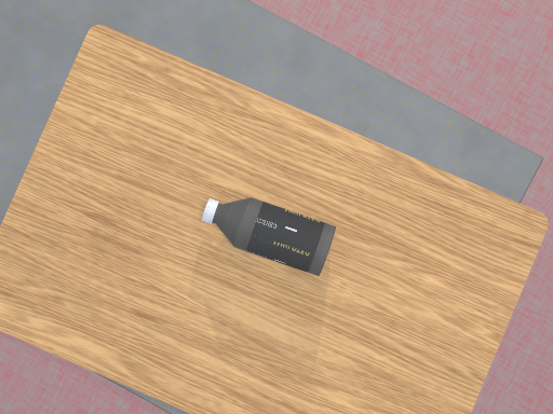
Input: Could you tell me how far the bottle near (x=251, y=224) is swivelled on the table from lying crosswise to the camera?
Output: Around 19°.
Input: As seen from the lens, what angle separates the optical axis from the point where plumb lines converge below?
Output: Around 3°.
